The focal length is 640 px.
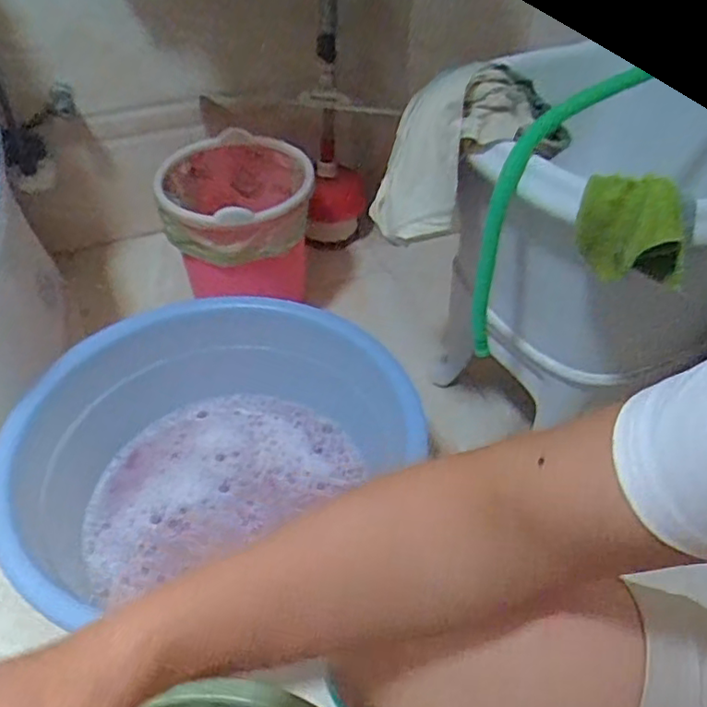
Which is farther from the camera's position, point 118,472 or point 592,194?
point 118,472

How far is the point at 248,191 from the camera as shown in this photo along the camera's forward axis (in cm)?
123.7

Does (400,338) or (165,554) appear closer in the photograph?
(165,554)

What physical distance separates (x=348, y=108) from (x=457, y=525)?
3.287 ft

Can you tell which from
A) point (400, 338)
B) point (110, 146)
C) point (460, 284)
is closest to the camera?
point (460, 284)

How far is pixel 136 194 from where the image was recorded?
4.278 feet

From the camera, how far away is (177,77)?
4.065 feet

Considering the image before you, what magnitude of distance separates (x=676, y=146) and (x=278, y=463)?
68.0 cm

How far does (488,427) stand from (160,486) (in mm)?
507

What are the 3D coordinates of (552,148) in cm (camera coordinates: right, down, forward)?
(22.1, -22.8, 70.6)

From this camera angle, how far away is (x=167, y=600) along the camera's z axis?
10.83 inches

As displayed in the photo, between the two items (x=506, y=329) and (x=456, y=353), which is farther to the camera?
(x=456, y=353)

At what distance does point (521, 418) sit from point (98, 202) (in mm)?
913

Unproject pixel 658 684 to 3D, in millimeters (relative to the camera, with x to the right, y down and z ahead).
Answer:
(192, 208, 400)

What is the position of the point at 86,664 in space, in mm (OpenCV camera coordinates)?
(-106, 123, 252)

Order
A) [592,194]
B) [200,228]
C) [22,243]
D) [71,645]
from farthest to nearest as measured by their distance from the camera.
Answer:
1. [22,243]
2. [200,228]
3. [592,194]
4. [71,645]

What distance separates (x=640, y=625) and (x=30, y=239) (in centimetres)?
114.6

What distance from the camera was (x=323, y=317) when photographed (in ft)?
3.018

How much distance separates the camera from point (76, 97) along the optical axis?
3.778 feet

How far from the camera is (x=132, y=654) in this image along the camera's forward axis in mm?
259

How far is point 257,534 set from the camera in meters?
0.889

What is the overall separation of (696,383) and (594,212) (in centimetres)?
34.7

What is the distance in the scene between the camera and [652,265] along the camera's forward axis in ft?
1.879
